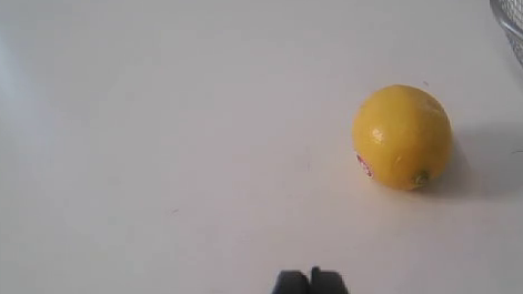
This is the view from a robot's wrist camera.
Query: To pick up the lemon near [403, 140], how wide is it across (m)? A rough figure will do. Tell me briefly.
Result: To grasp the lemon near [403, 140], the gripper must open about 0.05 meters.
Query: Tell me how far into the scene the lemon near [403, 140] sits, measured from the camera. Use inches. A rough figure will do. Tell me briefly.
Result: Measured from the camera, the lemon near [403, 140] is 11 inches away.
